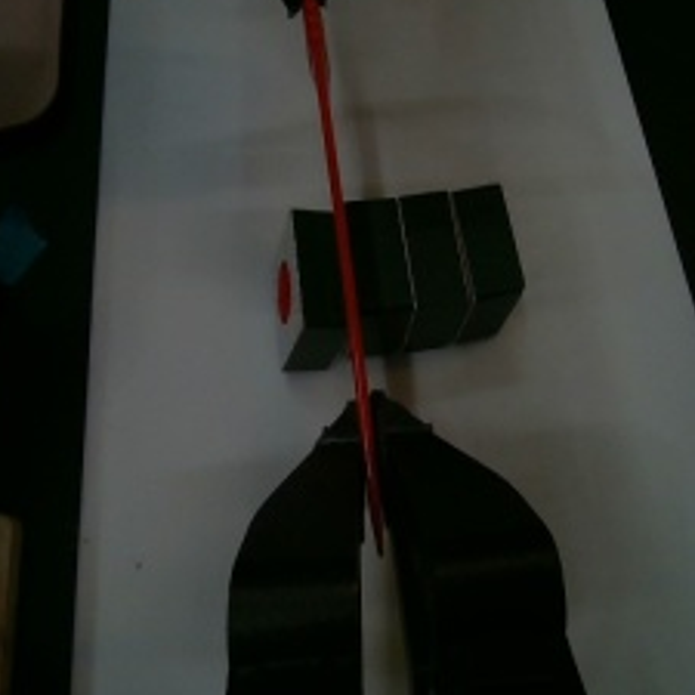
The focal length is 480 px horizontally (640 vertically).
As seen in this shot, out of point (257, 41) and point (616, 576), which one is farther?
point (257, 41)

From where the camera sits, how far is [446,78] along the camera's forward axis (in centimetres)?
23.4

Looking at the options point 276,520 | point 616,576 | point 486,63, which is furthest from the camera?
point 486,63

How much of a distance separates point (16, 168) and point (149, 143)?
62 millimetres

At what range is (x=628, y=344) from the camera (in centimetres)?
19.9

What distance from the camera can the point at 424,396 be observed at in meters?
0.192

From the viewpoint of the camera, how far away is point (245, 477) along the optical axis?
18.3cm

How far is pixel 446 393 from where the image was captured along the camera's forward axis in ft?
0.631

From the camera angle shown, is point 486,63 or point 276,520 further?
point 486,63

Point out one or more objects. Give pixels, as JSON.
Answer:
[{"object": "red knife", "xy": [347, 267]}, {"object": "sushi roll", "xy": [424, 273]}]

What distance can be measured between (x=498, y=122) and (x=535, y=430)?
4.48 inches

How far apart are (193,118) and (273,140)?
40 mm

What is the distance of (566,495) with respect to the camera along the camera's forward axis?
0.595 feet

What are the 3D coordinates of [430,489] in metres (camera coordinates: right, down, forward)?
(0.016, 0.020, 0.090)

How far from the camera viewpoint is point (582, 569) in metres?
0.174

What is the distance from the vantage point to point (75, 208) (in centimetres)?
21.7

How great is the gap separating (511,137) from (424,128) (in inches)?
1.64

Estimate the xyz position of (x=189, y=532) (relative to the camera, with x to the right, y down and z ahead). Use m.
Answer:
(-0.059, 0.052, 0.178)
